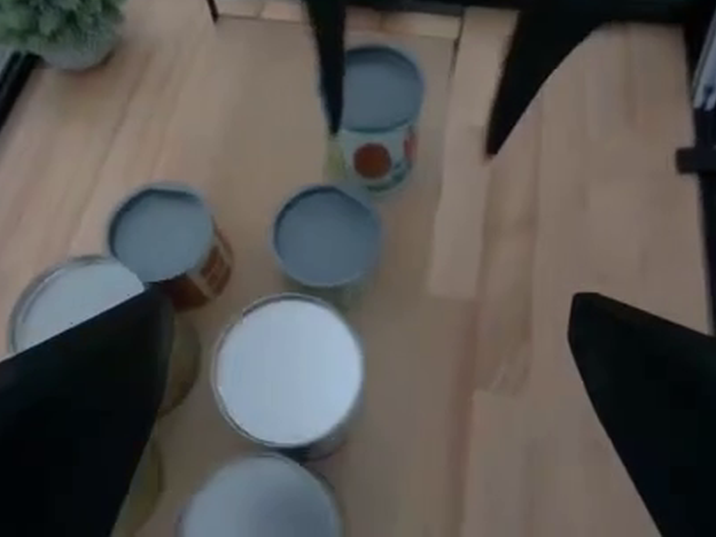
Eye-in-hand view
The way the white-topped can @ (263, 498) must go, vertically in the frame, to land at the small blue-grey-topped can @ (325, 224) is up.
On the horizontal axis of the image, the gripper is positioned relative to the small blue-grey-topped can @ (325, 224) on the right.
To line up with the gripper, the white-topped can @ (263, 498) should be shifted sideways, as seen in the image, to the right.
